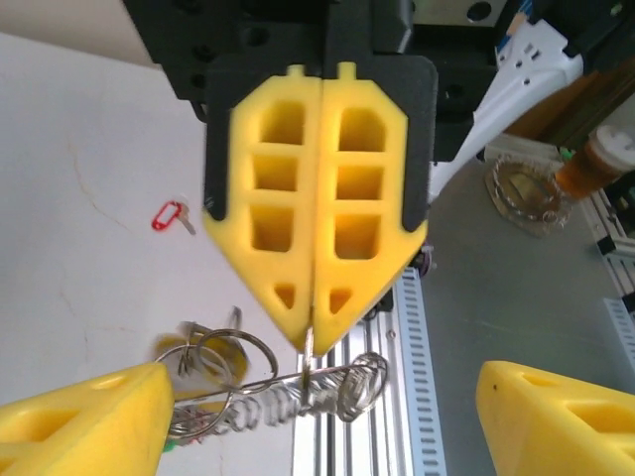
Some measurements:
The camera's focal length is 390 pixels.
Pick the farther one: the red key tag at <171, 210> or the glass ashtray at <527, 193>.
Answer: the glass ashtray
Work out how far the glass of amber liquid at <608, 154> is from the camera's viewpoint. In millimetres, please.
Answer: 659 mm
